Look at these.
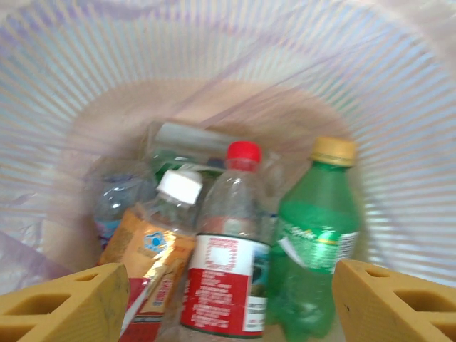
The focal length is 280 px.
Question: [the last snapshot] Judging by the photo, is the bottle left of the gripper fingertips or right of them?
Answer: right

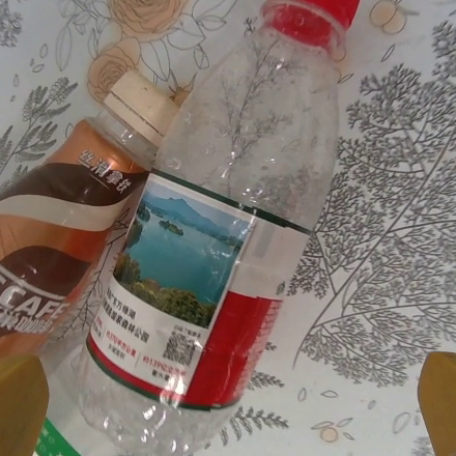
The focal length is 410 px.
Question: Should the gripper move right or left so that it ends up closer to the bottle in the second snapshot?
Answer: left

